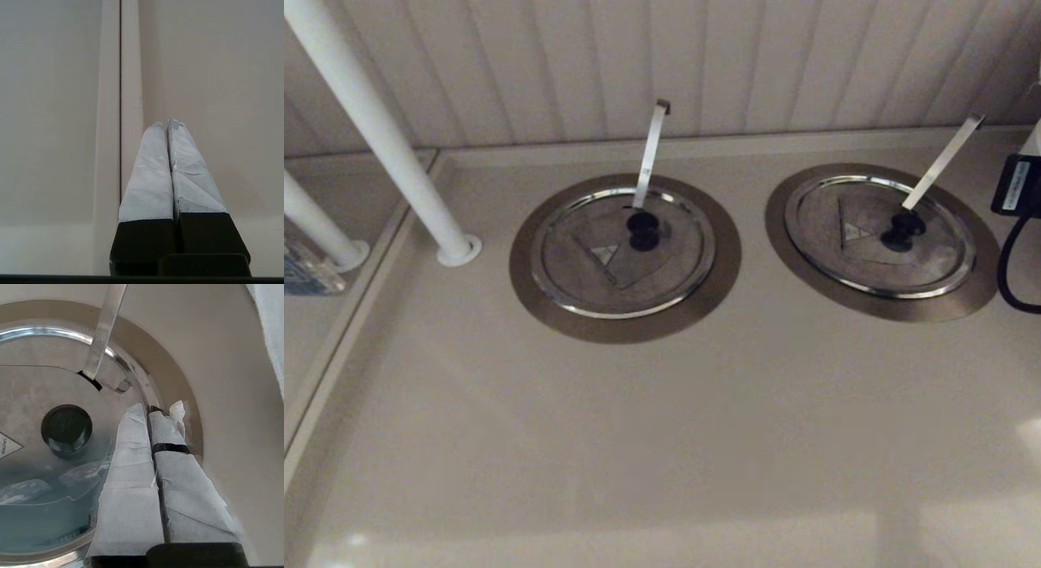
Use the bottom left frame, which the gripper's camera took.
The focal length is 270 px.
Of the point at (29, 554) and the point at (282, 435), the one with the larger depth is the point at (282, 435).
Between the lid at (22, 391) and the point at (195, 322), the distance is 0.204 m.
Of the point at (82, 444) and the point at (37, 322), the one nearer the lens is the point at (82, 444).
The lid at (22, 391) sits 0.251 m from the camera.
